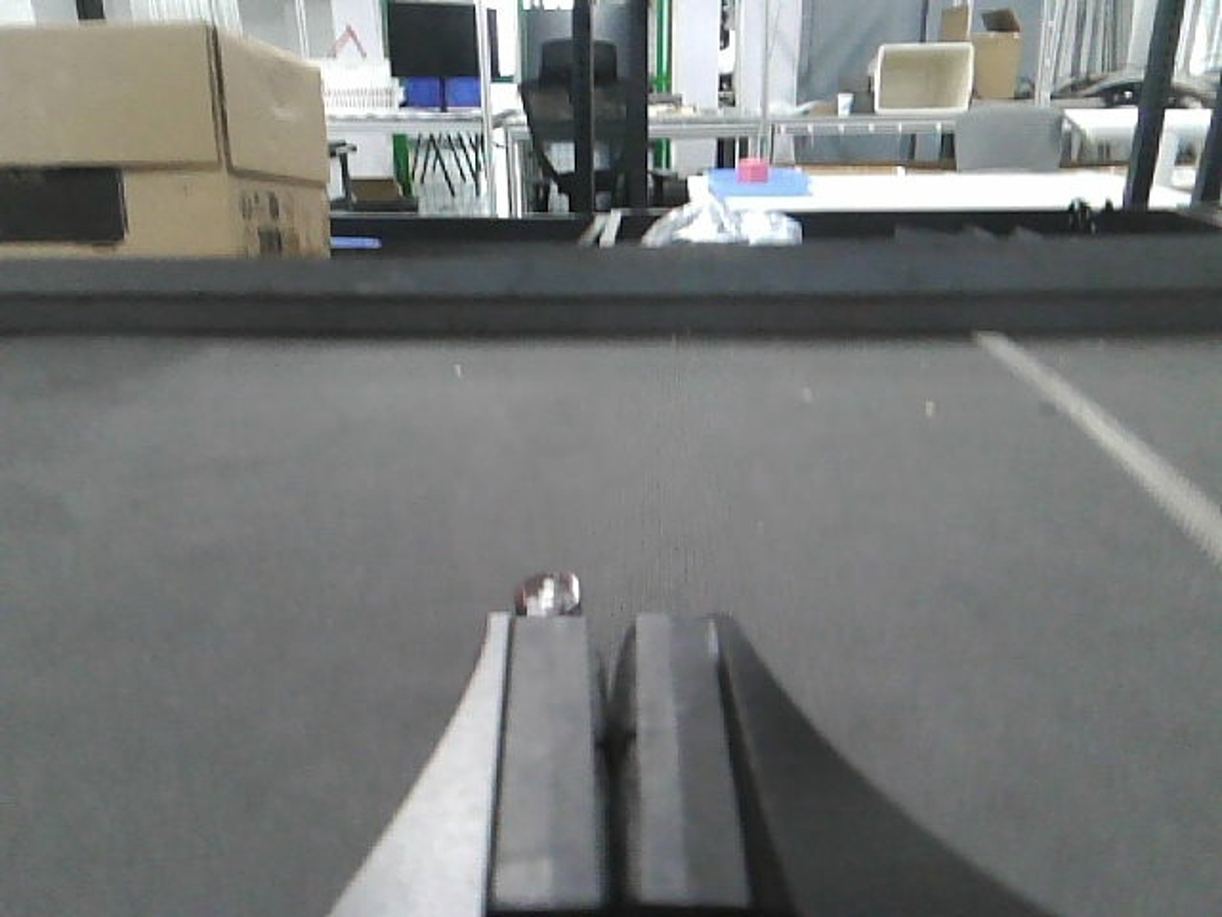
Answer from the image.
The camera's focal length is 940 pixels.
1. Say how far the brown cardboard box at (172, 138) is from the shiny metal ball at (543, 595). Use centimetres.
Approx. 69.7cm.
